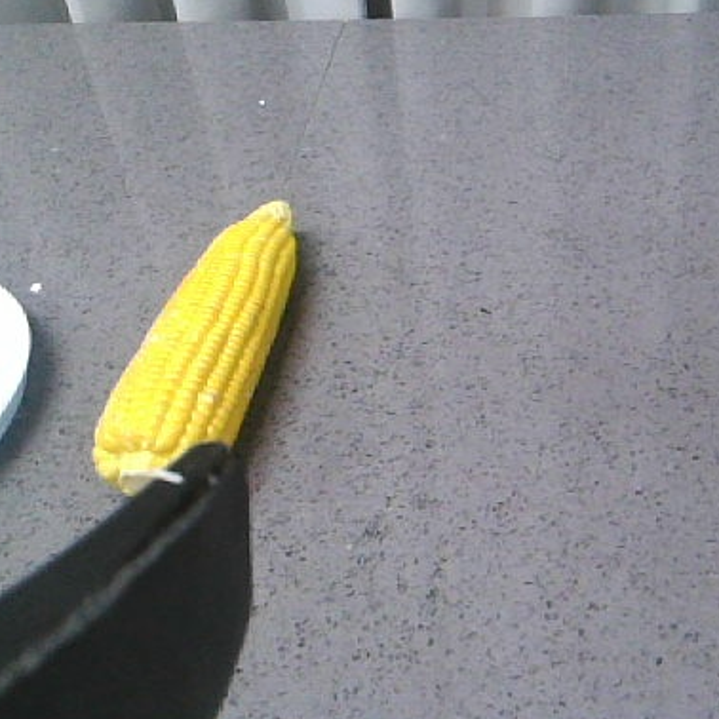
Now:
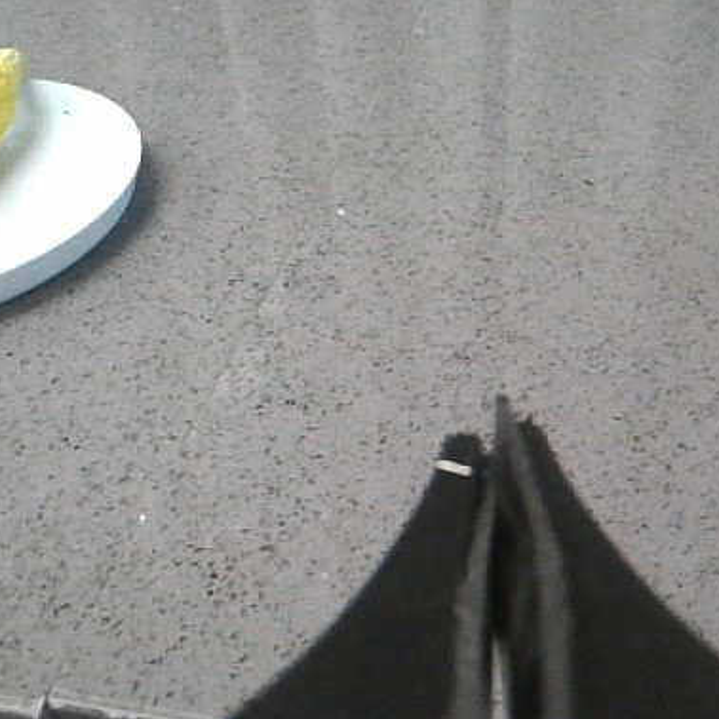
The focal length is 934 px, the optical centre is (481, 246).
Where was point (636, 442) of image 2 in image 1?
[549, 608]
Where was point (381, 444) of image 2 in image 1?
[300, 647]
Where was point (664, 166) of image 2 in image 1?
[556, 282]
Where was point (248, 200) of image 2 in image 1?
hidden
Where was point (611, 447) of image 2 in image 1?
[525, 618]
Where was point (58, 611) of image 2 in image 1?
out of view
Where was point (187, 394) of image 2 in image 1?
hidden
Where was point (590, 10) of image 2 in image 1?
[473, 107]
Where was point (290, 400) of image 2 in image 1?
hidden
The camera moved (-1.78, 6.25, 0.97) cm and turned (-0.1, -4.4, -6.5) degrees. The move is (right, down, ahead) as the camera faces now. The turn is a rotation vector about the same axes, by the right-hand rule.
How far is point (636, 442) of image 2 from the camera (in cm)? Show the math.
Same point in image 1: (549, 608)
Lens distortion: small
Without the rotation = (549, 608) rotated by (0.1, 4.4, 6.5) degrees = (580, 618)
Shift in y = 618 - 442 = 176 px
Pixels from centre = 618 - 246 = 372 px
Depth = (focal length * move down - pixels from centre * move ahead) / shift = (934 * 6.25 - 372 * 0.97) / 176 = (5837.5 - 360.84) / 176 = 5476.66 / 176 = 31.1 cm
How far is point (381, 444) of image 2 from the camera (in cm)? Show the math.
Same point in image 1: (300, 647)
Lens distortion: small
Without the rotation = (300, 647) rotated by (0.1, 4.4, 6.5) degrees = (330, 621)
Shift in y = 621 - 444 = 177 px
Pixels from centre = 621 - 246 = 375 px
Depth = (focal length * move down - pixels from centre * move ahead) / shift = (934 * 6.25 - 375 * 0.97) / 177 = (5837.5 - 363.75) / 177 = 5473.75 / 177 = 30.9 cm
